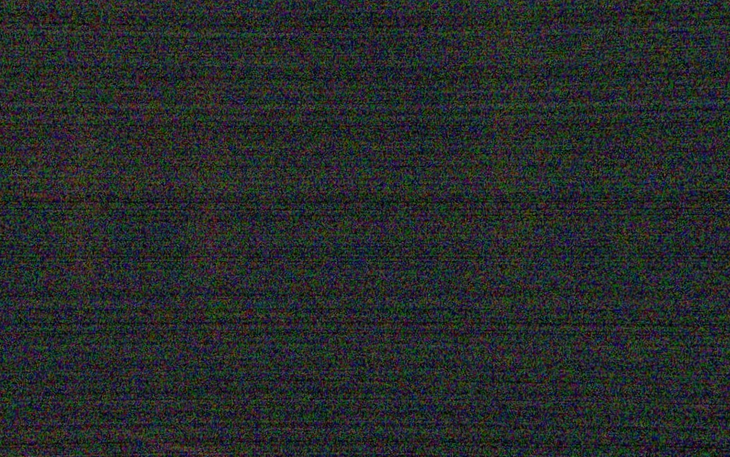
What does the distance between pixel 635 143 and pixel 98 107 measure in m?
16.4

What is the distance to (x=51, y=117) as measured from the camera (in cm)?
1929

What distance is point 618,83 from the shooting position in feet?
56.7

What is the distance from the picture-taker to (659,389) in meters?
8.88

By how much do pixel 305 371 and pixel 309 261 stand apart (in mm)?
33125

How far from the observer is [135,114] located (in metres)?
19.6

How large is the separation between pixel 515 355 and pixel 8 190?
16.5m

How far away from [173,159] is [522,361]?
18.3 metres

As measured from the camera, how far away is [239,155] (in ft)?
49.3

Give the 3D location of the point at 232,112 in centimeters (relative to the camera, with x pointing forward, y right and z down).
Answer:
(1485, -257, -217)

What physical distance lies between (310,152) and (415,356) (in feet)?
49.5

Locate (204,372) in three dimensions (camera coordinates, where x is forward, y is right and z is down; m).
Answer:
(10.34, -2.20, 1.90)

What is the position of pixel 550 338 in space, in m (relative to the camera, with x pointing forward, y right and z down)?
(8.62, 2.02, 1.18)

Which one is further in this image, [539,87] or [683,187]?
[683,187]

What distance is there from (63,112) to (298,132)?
704cm

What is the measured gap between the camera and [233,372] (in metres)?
10.3

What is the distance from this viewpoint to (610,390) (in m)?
8.68

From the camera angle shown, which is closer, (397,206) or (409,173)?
(409,173)

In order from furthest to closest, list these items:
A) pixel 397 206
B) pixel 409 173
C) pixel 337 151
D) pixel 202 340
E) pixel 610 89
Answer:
pixel 397 206
pixel 409 173
pixel 337 151
pixel 610 89
pixel 202 340

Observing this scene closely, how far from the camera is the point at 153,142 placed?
23.1 metres

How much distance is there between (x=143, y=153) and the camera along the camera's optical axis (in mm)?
24804

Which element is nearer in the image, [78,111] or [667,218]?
[78,111]

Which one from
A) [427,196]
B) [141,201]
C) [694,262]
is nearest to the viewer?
[694,262]
